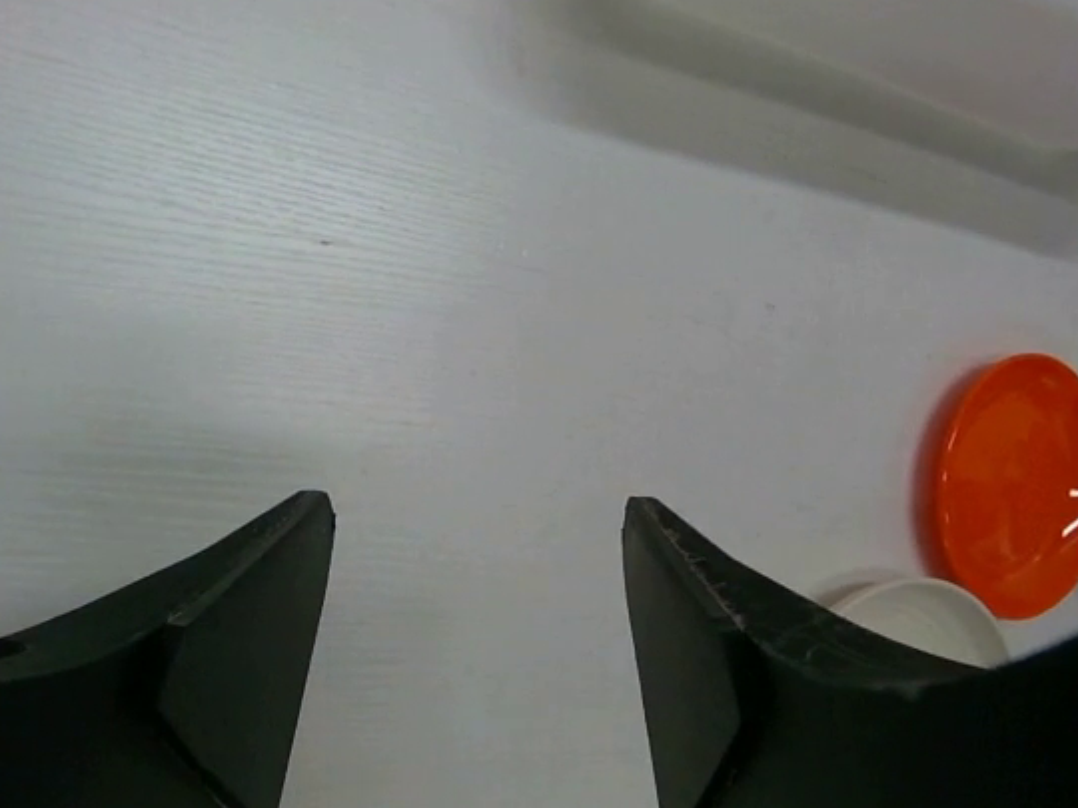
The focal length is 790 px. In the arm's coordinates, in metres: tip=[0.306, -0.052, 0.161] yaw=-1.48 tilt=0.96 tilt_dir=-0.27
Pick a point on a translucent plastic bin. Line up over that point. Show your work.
Translucent plastic bin: at (989, 28)
Spot straight below the gripper: (305, 465)
Gap right in the picture ≈ 0.235 m
Gap up in the picture ≈ 0.165 m
Picture right, in the arm's axes = (cos(yaw), sin(yaw)) = (cos(-1.48), sin(-1.48)) = (0.091, -0.996)
Picture up, in the arm's axes = (-sin(yaw), cos(yaw)) = (0.996, 0.091)
Move = gap right × picture right + gap up × picture up = 0.235 × (0.091, -0.996) + 0.165 × (0.996, 0.091) = (0.186, -0.219) m
New position = tip + move = (0.306, -0.052) + (0.186, -0.219) = (0.492, -0.271) m
Length of the move = √(0.186² + (-0.219)²) = 0.287 m
Already lined up (within 0.02 m)? 0.287 ≥ 0.02, so no
